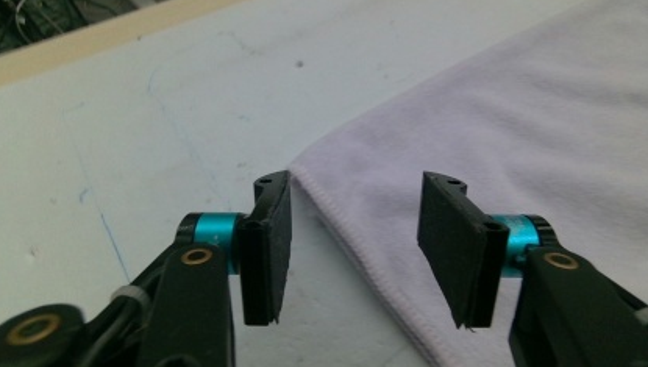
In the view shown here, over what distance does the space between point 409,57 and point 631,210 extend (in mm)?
153

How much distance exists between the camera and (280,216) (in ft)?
0.279

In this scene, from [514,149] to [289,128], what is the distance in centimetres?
12.8

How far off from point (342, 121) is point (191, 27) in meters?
0.147

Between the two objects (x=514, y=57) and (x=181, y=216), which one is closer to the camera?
(x=181, y=216)

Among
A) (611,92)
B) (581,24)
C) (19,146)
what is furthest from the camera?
(581,24)

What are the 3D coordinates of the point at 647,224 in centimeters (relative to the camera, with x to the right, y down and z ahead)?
(15.8, 2.0, 16.5)

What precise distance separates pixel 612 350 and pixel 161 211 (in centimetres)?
16.9

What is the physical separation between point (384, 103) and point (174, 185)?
0.130 meters

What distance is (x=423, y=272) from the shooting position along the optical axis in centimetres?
15.0

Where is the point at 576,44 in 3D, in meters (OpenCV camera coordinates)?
(0.190, -0.105, 0.253)

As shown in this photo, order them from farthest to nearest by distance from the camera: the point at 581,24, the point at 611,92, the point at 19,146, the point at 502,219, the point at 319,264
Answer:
the point at 581,24 > the point at 611,92 > the point at 19,146 > the point at 319,264 > the point at 502,219

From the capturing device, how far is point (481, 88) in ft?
0.716

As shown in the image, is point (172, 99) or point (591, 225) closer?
point (591, 225)

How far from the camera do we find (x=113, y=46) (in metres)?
0.239

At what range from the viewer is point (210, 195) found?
6.75 inches

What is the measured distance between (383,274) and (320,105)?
0.109 m

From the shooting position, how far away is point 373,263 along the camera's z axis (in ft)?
0.499

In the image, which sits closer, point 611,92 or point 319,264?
point 319,264

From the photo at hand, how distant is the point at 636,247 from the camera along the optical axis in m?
0.159

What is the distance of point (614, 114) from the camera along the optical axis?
0.208 metres

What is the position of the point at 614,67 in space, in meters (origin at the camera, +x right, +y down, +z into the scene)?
(0.204, -0.081, 0.237)

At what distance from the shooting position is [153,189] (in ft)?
0.568
